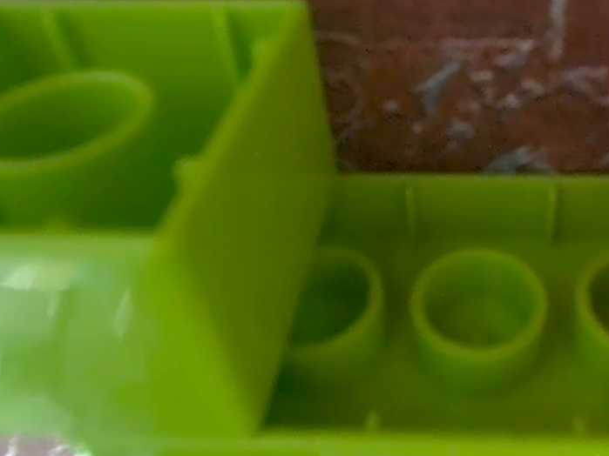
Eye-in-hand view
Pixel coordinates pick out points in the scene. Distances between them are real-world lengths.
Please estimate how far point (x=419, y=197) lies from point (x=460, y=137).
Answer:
Straight line: 0.8cm.
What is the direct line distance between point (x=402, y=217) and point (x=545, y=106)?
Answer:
Approximately 1.9cm.
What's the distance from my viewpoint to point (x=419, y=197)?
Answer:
6.4cm, roughly.
